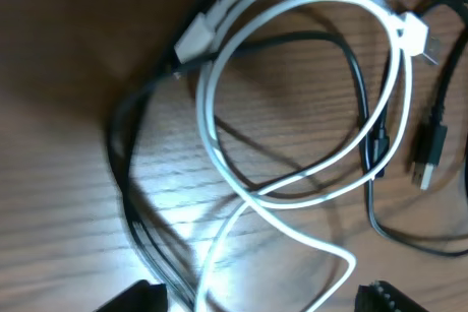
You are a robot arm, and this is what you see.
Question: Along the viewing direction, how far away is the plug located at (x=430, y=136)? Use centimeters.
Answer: That's 17 centimeters.

